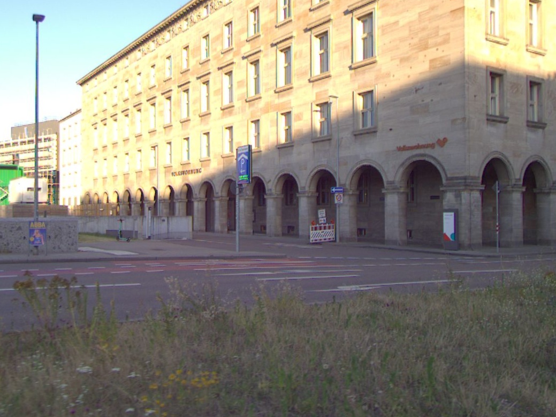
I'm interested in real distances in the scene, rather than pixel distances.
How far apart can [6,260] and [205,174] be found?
1148 inches

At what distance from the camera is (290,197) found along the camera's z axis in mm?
42333

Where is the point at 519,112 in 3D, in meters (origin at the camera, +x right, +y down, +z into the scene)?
(12.52, -4.91, 30.25)

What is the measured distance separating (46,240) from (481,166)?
84.8 feet

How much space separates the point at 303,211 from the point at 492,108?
12377 millimetres

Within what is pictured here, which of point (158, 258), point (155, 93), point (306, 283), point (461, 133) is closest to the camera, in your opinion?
point (306, 283)

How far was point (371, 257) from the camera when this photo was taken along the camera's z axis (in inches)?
798

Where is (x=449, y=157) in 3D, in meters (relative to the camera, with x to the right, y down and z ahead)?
(8.23, -2.42, 27.57)

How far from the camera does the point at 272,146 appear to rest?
1503 inches

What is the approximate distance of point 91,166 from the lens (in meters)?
68.0

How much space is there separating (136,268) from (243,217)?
2693 centimetres

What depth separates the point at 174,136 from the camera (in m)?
49.7

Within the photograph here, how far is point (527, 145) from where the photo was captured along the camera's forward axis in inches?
1209

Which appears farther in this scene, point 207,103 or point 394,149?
point 207,103

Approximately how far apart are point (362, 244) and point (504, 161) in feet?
27.2

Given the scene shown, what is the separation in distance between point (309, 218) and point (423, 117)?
831 cm

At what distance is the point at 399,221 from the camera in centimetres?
3036

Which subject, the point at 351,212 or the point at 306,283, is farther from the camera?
the point at 351,212

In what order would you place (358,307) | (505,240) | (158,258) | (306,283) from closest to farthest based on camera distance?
(358,307)
(306,283)
(158,258)
(505,240)

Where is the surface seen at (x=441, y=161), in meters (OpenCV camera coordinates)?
(7.97, -2.26, 27.92)

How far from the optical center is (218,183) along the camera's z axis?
4377cm

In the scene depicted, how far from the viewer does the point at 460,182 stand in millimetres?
27017

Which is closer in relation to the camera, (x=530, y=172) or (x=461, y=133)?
(x=461, y=133)
